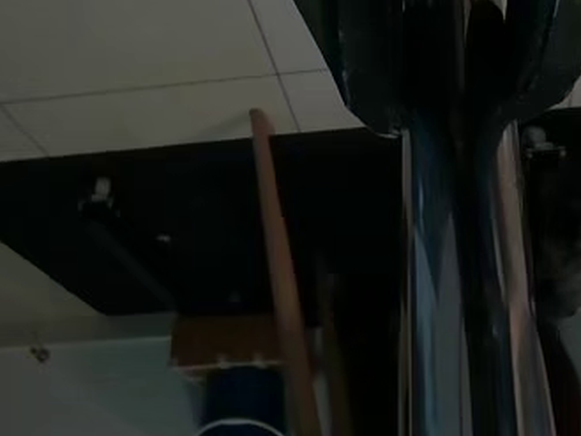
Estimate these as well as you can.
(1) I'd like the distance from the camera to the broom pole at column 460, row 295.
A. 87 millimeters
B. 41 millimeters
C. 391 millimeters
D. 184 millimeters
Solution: A
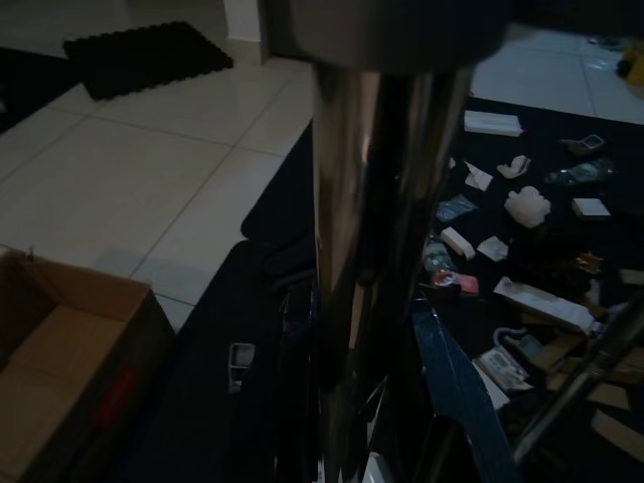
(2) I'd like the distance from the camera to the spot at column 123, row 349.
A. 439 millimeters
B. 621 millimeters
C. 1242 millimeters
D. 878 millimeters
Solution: B
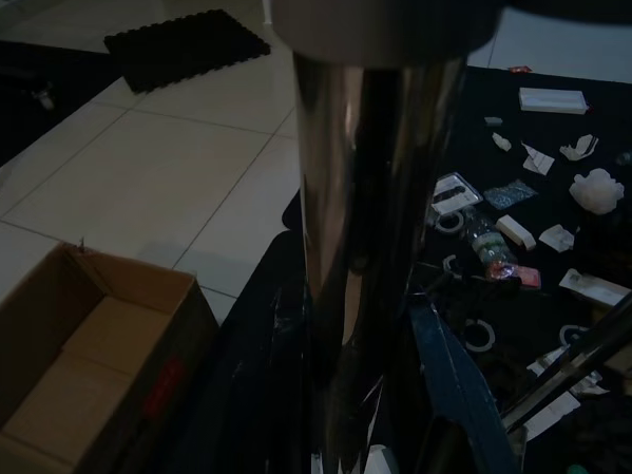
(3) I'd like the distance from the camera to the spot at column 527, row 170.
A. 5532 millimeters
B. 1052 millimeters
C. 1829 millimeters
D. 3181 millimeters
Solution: B
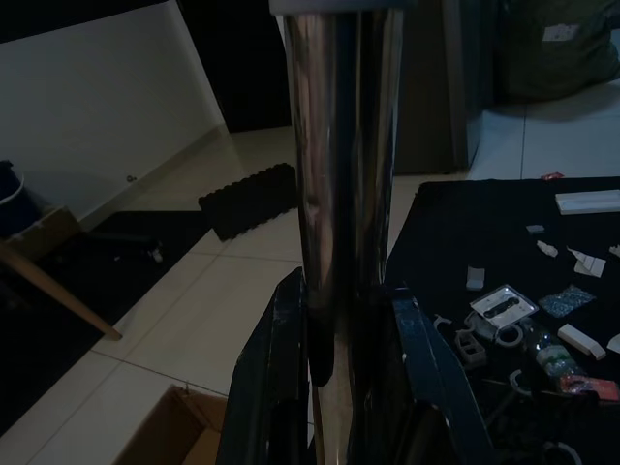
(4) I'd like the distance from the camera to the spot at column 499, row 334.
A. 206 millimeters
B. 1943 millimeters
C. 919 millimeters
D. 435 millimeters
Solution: C
